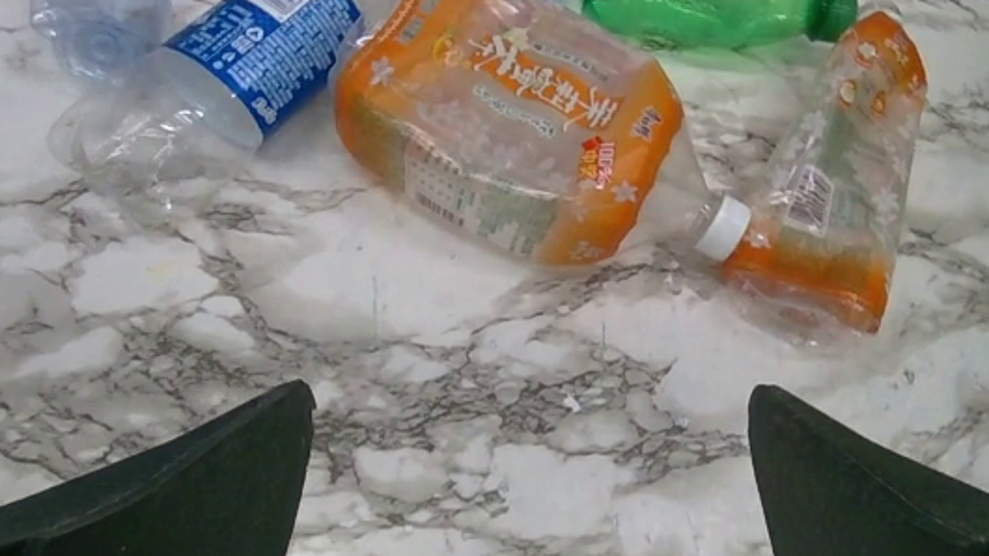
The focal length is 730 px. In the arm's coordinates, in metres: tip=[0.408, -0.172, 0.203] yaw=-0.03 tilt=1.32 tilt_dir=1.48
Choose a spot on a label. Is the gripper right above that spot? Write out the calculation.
Label: pixel (271, 38)
Spot straight below the gripper: (453, 531)
Error right in the image ≈ -0.098 m
Error up in the image ≈ 0.201 m
Image right, in the arm's axes = (cos(yaw), sin(yaw)) = (cos(-0.03), sin(-0.03)) = (1.000, -0.030)
Image up, in the arm's axes = (-sin(yaw), cos(yaw)) = (0.030, 1.000)
Move = error right × image right + error up × image up = -0.098 × (1.000, -0.030) + 0.201 × (0.030, 1.000) = (-0.092, 0.204) m
Goal = tip + move = (0.408, -0.172) + (-0.092, 0.204) = (0.316, 0.032) m
Distance to move = √((-0.092)² + 0.204²) = 0.224 m
Lined up (within 0.02 m)? 0.224 ≥ 0.02, so no
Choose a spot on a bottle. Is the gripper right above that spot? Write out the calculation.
Bottle: pixel (155, 142)
Spot straight below the gripper: (453, 531)
Error right in the image ≈ -0.151 m
Error up in the image ≈ 0.170 m
Image right, in the arm's axes = (cos(yaw), sin(yaw)) = (cos(-0.03), sin(-0.03)) = (1.000, -0.030)
Image up, in the arm's axes = (-sin(yaw), cos(yaw)) = (0.030, 1.000)
Move = error right × image right + error up × image up = -0.151 × (1.000, -0.030) + 0.170 × (0.030, 1.000) = (-0.146, 0.175) m
Goal = tip + move = (0.408, -0.172) + (-0.146, 0.175) = (0.262, 0.003) m
Distance to move = √((-0.146)² + 0.175²) = 0.228 m
Lined up (within 0.02 m)? 0.228 ≥ 0.02, so no
